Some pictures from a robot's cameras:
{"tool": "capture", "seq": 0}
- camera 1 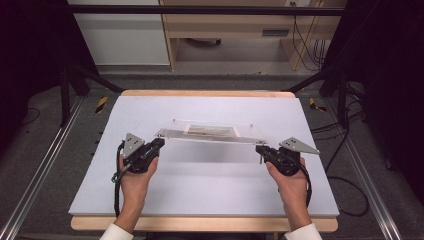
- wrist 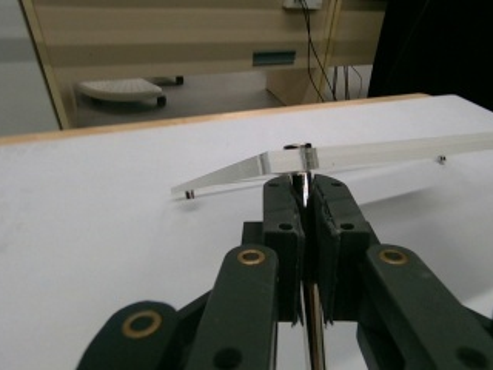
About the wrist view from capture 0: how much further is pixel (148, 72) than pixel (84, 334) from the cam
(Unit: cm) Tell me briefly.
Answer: Estimated 113.0 centimetres.
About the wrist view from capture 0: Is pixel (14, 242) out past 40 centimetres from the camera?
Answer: No.
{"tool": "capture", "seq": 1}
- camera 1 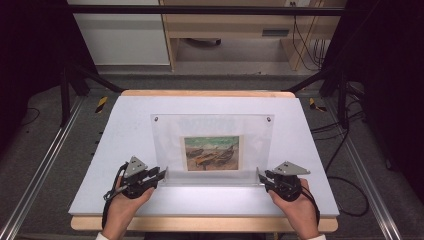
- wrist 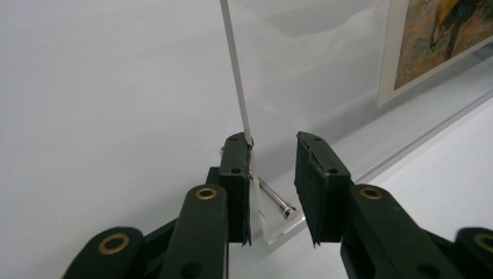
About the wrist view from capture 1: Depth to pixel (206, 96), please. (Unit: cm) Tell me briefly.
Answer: That's 20.4 centimetres.
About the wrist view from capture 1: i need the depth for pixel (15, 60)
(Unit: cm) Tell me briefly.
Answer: Estimated at 21.3 centimetres.
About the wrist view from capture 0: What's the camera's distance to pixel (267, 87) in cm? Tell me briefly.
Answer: 209.2 centimetres from the camera.
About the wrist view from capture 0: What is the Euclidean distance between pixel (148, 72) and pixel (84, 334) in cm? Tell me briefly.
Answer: Somewhere around 127.9 centimetres.
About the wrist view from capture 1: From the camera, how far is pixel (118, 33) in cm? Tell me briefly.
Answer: It's roughly 24.6 centimetres from the lens.
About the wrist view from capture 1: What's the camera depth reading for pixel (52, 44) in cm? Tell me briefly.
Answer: 22.9 centimetres.
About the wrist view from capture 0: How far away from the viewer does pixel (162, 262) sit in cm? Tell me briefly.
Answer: Roughly 25.1 centimetres from the viewpoint.
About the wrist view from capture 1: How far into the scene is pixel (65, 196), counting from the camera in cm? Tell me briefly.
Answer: That's 14.7 centimetres.
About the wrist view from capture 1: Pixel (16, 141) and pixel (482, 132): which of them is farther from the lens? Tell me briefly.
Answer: Looks like pixel (482, 132).
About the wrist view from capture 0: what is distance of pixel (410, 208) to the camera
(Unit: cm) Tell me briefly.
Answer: Approximately 31.4 centimetres.
